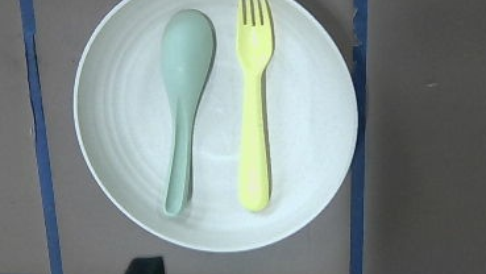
Sweeping sideways from the photo's centre, which direction gets you to the plate at (x=120, y=107) before you hit the edge, right or left? left
If the gripper slid straight sideways into the fork at (x=256, y=34), which side of the fork at (x=256, y=34), as the camera sees it, would not take the hit, left or right? left
